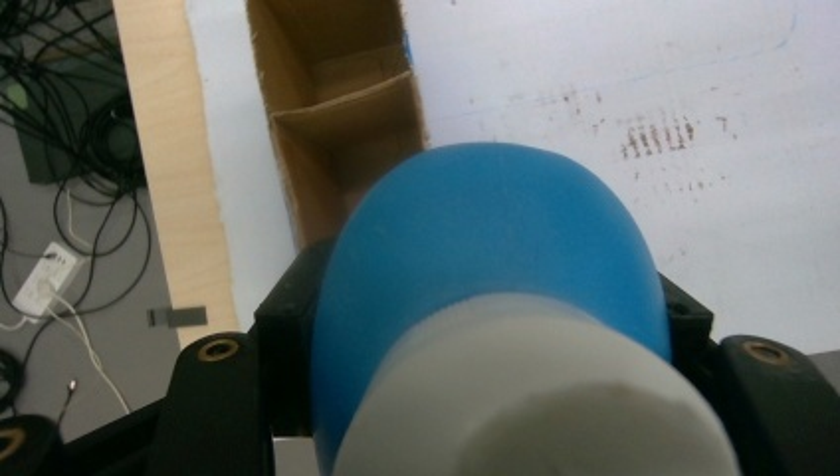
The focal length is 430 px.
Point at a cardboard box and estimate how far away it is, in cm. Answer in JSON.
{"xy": [337, 78], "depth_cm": 43.1}
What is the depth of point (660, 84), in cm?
42.2
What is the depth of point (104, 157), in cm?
101.5
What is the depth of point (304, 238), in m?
0.283
